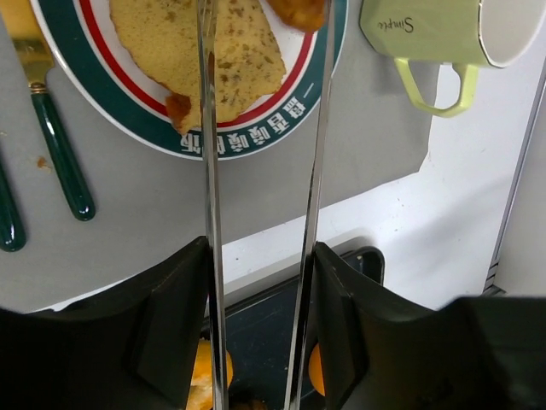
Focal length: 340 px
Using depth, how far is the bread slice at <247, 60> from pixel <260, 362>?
32.0 cm
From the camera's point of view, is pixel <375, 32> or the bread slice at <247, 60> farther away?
Pixel <375, 32>
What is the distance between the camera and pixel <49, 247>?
21.8 cm
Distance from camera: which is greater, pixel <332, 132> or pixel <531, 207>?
Pixel <531, 207>
